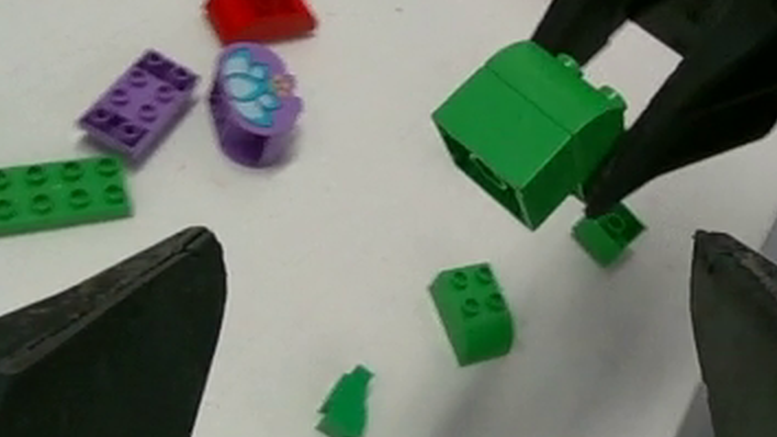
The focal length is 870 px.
- Which image direction, left or right, takes a centred tool toward the small green plastic brick at (58, 194)?
- left
- If this photo were printed as a transparency, would the purple brick at (132, 117) appear on the left or right when viewed face-down?
- right
- If the centre marker had to be moved to sit on the small green plastic brick at (58, 194), should the marker go left or right?
- left
